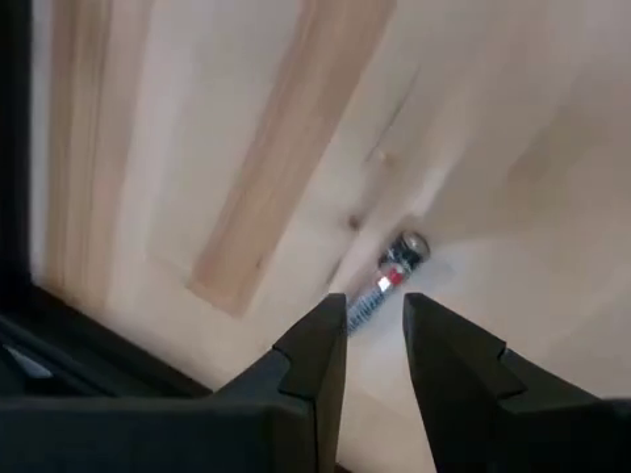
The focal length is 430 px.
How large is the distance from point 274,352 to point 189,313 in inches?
4.47

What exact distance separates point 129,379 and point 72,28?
0.464 feet

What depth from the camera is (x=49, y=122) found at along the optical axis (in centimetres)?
15.0

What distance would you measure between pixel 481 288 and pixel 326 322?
0.060 metres

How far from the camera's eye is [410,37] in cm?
9.7

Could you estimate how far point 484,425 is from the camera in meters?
0.060

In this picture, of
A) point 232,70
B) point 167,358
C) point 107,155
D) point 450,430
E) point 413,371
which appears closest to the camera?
point 450,430

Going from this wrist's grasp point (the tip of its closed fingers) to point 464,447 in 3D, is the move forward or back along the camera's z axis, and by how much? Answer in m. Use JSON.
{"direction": "back", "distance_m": 0.041}

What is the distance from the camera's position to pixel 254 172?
0.131m

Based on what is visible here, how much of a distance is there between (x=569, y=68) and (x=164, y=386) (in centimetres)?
19.2

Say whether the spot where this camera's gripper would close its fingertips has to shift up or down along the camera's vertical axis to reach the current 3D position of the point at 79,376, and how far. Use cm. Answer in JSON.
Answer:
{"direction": "down", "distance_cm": 4.3}

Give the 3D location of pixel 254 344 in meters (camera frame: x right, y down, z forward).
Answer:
(-0.024, 0.044, 0.173)

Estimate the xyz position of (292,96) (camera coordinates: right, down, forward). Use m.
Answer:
(-0.006, -0.037, 0.115)

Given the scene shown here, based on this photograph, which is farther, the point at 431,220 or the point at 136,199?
the point at 136,199

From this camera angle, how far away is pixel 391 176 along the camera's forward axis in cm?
11.6

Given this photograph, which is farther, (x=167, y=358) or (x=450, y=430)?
(x=167, y=358)

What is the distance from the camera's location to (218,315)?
6.73 inches

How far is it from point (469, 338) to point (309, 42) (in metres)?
0.079

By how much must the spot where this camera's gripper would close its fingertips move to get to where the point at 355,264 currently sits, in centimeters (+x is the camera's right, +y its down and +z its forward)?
(-0.4, -1.1, 2.7)

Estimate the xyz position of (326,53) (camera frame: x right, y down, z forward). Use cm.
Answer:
(0.3, -4.6, 10.6)

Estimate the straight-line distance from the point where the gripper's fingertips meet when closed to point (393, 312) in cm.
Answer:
3.3

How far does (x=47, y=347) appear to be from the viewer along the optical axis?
193 millimetres

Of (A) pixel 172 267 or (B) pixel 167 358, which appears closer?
(A) pixel 172 267

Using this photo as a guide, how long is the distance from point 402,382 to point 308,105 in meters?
0.104

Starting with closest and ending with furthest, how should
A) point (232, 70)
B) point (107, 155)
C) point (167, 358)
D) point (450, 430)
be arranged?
point (450, 430)
point (232, 70)
point (107, 155)
point (167, 358)

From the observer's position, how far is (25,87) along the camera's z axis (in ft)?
0.472

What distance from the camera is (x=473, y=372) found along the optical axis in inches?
2.52
